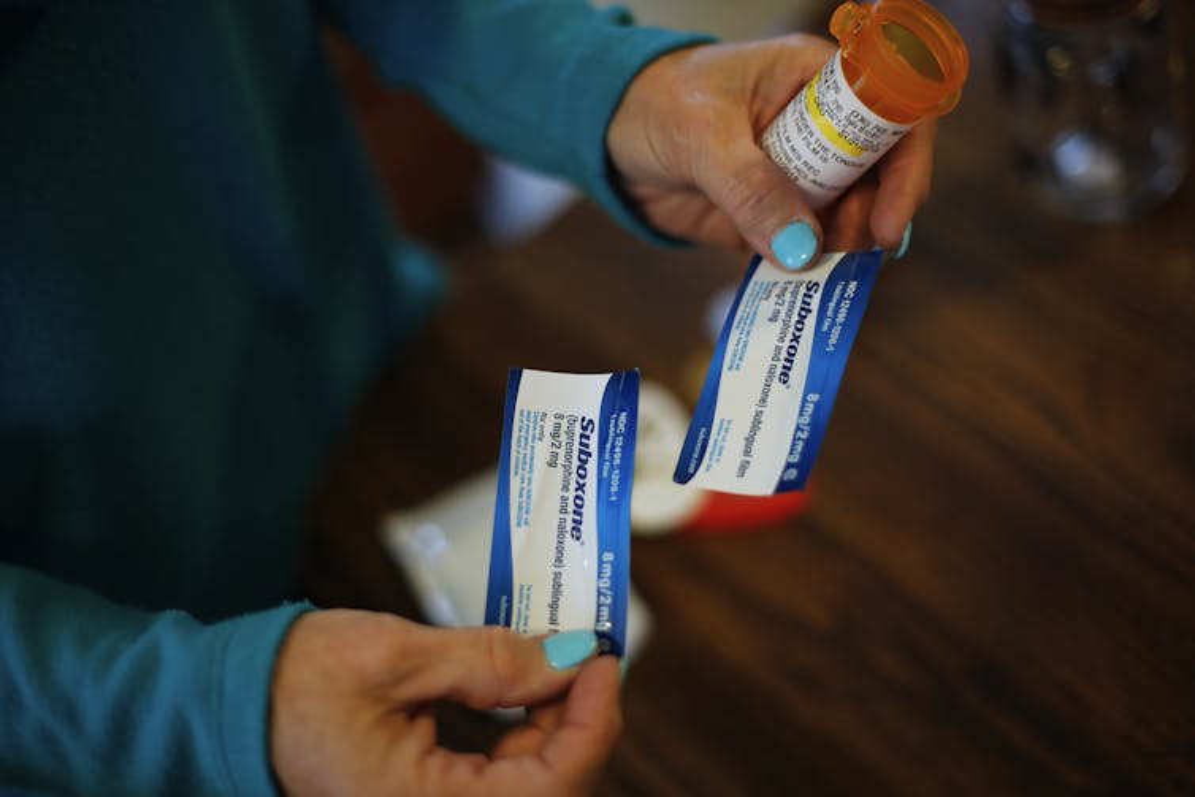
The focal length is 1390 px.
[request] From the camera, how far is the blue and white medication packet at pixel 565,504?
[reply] 42.1 cm
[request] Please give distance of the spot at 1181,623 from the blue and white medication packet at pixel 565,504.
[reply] 22.0 cm
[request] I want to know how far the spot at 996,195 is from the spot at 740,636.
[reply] 22.8 cm
